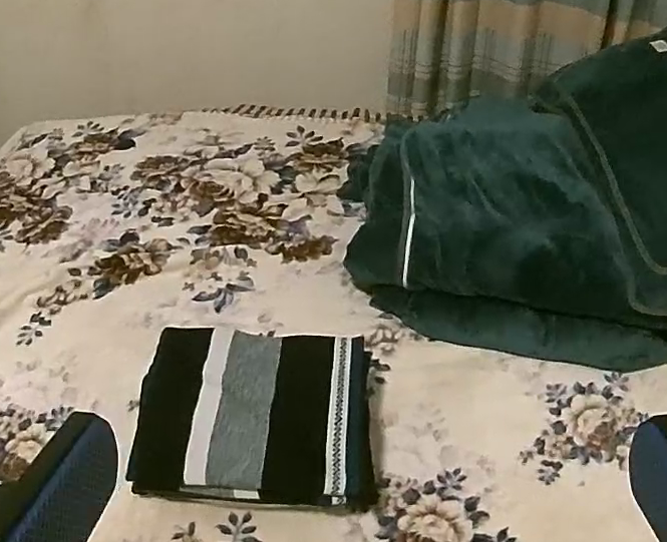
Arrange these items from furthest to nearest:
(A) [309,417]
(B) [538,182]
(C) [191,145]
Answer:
(C) [191,145], (B) [538,182], (A) [309,417]

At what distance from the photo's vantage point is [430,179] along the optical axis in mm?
1013

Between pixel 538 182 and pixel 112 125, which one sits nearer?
pixel 538 182

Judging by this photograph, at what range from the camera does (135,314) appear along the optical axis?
3.266ft

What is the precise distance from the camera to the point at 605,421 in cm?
83.5

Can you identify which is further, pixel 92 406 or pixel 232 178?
pixel 232 178

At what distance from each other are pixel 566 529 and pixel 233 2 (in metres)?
1.491

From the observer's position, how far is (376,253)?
3.276 ft

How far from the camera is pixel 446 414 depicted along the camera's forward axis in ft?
2.817

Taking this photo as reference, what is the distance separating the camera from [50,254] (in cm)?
111.0

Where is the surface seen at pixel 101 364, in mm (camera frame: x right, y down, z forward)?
(-364, 149, 908)

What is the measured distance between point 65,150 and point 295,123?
589 millimetres

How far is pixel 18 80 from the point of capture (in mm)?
1740

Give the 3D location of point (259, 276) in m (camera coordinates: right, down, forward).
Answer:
(-0.130, 0.009, 1.067)

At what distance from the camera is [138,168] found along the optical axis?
1.339 meters

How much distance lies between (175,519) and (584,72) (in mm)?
1091

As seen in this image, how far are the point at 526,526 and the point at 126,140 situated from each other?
1237mm

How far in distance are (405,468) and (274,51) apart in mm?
1243

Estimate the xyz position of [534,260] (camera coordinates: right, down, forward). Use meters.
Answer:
(0.309, -0.014, 0.911)

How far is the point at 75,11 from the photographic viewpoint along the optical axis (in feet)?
5.232

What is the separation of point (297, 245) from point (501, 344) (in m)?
0.416

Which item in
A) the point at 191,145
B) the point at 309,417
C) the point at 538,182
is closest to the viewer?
the point at 309,417
